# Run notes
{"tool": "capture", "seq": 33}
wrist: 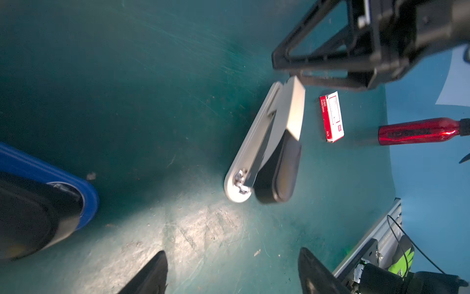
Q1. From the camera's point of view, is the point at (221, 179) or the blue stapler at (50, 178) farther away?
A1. The point at (221, 179)

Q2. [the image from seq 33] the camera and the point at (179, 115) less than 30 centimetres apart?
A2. Yes

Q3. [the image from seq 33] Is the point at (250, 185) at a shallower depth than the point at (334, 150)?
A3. Yes

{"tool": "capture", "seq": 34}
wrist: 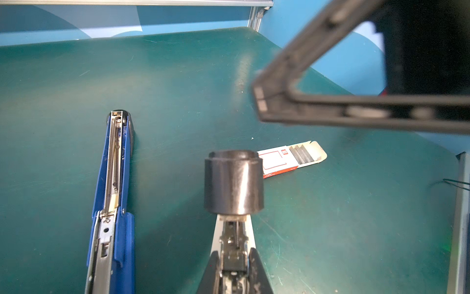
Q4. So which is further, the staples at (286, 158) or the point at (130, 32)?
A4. The point at (130, 32)

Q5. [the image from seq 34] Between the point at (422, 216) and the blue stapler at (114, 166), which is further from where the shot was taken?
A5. The point at (422, 216)

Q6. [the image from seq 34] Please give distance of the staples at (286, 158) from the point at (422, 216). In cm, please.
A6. About 23.3 centimetres

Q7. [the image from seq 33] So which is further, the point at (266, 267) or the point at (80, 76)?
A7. The point at (266, 267)

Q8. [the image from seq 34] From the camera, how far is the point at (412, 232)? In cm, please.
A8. About 24.1 centimetres

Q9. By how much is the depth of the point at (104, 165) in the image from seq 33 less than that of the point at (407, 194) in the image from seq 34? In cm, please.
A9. 15.5 centimetres

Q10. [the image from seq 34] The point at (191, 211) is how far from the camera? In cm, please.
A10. About 19.6 centimetres

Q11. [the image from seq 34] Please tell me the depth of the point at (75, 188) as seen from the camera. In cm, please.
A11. About 18.4 centimetres

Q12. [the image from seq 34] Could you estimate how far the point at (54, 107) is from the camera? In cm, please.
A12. About 24.1 centimetres

